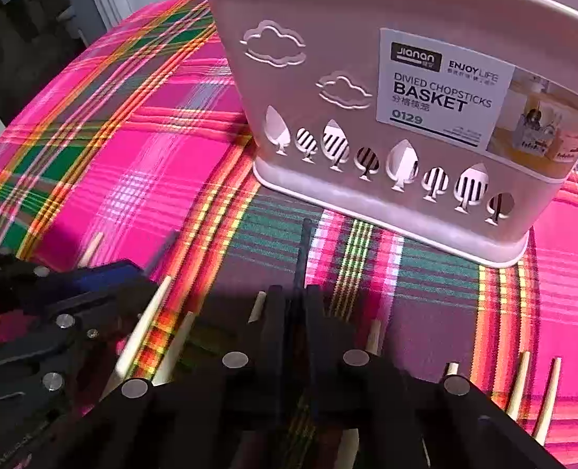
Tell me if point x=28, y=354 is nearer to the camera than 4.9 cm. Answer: No
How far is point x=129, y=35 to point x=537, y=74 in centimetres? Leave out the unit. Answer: 48.6
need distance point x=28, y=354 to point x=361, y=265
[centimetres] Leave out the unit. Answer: 13.3
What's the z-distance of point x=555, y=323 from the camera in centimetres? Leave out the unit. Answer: 10.1
